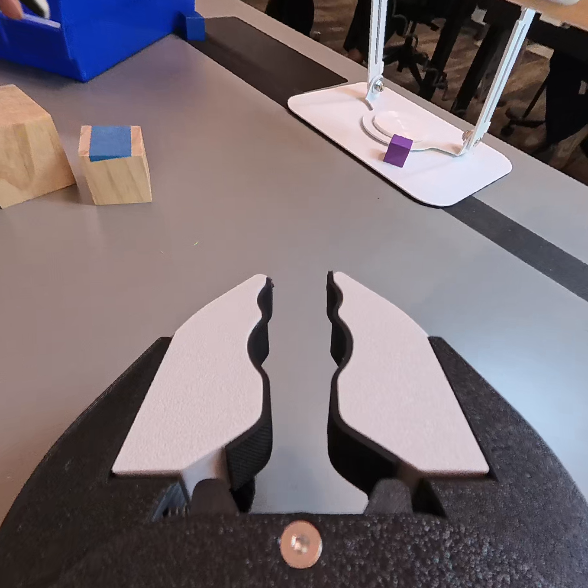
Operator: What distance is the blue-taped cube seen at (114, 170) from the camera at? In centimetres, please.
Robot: about 24 centimetres
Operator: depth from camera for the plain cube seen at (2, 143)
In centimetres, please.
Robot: about 22 centimetres
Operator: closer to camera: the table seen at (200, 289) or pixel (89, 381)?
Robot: pixel (89, 381)
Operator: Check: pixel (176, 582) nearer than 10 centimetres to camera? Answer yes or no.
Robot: yes
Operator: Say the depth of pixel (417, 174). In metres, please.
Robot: about 0.34 metres
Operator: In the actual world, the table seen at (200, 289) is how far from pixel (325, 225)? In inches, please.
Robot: about 4 inches
